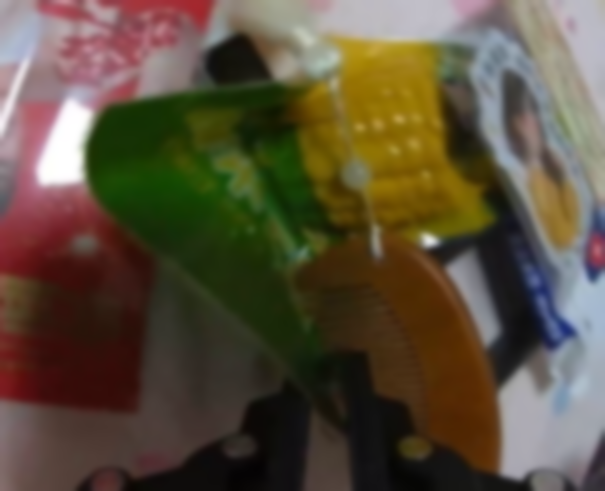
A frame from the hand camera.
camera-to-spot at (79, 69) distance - 10.0 cm
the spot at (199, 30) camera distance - 11.7 cm
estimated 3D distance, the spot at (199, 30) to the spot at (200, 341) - 9.3 cm
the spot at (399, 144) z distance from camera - 11.3 cm
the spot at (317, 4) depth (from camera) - 13.6 cm
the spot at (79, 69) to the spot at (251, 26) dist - 5.6 cm
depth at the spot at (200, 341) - 11.8 cm
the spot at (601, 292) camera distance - 17.4 cm
